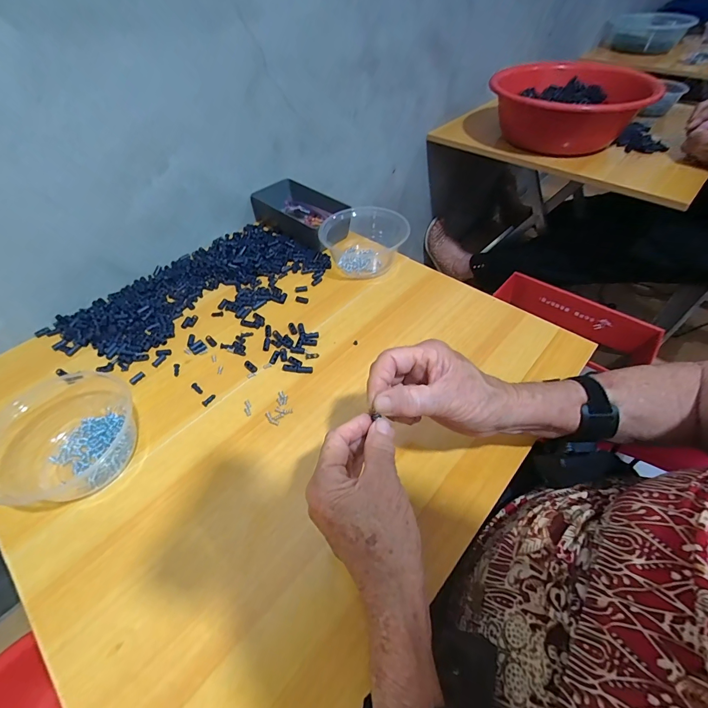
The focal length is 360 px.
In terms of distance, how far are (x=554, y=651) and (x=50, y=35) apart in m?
0.72

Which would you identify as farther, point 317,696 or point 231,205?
point 231,205

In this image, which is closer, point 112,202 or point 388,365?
point 388,365

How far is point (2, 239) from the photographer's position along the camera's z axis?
444 millimetres

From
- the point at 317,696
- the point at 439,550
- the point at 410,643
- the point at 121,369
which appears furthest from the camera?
the point at 121,369

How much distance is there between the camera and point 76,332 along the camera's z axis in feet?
1.66

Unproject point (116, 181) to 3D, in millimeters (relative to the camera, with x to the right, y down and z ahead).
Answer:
(-324, -236, 493)

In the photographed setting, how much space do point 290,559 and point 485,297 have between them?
0.41 metres

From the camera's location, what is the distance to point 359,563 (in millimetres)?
223

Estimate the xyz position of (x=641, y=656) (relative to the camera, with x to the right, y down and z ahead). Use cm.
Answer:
(16.0, 16.8, 20.1)

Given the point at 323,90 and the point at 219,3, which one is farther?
the point at 323,90

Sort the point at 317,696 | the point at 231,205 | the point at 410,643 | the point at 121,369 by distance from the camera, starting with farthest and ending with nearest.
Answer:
the point at 231,205, the point at 121,369, the point at 317,696, the point at 410,643

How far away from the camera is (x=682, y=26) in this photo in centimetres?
126.6

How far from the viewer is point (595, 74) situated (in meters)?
0.84

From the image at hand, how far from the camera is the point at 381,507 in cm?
23.1

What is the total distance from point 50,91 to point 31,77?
0.69 inches

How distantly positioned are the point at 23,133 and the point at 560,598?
69.0 centimetres

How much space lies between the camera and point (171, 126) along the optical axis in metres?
0.51

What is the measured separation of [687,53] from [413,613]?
75.41 inches

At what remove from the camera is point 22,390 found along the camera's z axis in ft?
1.47

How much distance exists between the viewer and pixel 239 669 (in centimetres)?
26.9

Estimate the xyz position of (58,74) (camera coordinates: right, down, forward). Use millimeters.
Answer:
(-327, -310, 400)

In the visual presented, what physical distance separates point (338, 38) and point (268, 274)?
17.83 inches
